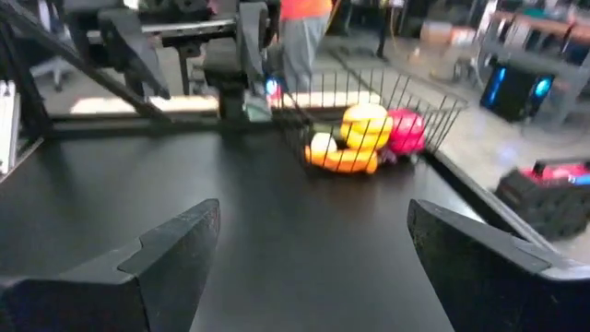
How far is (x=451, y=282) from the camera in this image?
0.084m

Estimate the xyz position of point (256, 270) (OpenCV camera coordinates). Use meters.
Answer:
(-0.043, 0.120, 0.344)

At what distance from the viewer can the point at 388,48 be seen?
15.824 feet

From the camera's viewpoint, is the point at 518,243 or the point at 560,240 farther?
the point at 560,240

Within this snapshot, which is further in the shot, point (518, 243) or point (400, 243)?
point (400, 243)

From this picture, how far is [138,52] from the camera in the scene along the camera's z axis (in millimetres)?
236

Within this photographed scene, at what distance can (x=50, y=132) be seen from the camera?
1.854 feet

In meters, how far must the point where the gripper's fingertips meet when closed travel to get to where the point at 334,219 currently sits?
0.323

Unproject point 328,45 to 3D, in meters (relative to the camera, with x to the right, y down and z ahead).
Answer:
(0.534, -1.854, 4.662)

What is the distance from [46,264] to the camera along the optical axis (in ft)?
1.103

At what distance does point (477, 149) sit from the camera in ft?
7.663

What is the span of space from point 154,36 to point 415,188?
1.389 ft

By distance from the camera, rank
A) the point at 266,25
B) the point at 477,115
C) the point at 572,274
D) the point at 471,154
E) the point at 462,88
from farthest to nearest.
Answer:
the point at 462,88
the point at 477,115
the point at 471,154
the point at 266,25
the point at 572,274

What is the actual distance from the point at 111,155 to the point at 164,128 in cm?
11.1

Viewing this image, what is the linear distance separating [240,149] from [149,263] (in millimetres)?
512

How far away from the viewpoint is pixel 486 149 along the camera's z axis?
7.691ft

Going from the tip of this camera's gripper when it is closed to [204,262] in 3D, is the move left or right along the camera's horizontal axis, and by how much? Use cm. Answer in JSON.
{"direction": "left", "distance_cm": 3.8}

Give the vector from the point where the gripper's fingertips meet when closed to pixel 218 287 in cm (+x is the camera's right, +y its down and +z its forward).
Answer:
(-9.3, 11.3, 21.5)

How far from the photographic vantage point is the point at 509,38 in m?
3.362

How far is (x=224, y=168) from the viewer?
1.687 ft

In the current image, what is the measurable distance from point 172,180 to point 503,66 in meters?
3.385

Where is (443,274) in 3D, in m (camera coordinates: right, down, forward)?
(0.044, 0.032, 0.087)

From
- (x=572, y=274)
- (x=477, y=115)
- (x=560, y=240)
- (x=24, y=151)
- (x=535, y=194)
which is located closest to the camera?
(x=572, y=274)

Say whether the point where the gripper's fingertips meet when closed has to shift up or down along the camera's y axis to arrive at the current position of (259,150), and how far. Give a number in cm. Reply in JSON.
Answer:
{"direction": "up", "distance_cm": 4.6}

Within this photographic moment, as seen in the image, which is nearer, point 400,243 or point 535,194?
point 400,243

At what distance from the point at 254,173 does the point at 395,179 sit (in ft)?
0.777

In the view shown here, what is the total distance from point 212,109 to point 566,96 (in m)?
3.299
